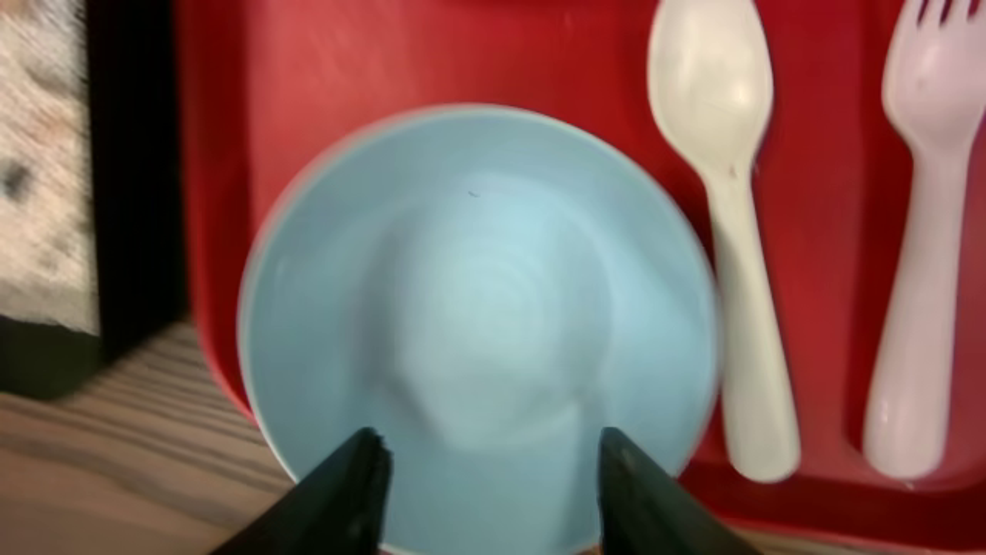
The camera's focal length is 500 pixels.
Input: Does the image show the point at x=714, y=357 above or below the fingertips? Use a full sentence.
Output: In the image, the point at x=714, y=357 is above the fingertips.
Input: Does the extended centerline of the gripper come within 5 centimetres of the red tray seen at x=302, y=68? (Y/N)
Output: N
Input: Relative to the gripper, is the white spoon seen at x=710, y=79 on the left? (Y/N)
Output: N
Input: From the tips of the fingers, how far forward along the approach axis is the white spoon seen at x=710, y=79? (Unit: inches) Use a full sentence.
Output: The along-axis distance from the fingertips to the white spoon seen at x=710, y=79 works out to 3.2 inches.
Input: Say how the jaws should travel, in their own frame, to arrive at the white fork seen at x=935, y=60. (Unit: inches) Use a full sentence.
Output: Move the gripper 4.8 inches to the right, 2.6 inches up and 3.0 inches forward.
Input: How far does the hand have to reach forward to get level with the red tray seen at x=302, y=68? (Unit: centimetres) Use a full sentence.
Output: The approach-axis offset between the TCP and the red tray seen at x=302, y=68 is 11.3 centimetres.
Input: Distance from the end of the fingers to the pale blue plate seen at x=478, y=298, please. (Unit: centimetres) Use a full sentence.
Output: Measured from the fingertips, the pale blue plate seen at x=478, y=298 is 6.5 centimetres away.
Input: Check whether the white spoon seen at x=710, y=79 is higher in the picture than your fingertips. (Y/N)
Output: Y.
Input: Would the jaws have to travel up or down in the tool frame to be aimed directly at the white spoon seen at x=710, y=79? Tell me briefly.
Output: You'd move up.
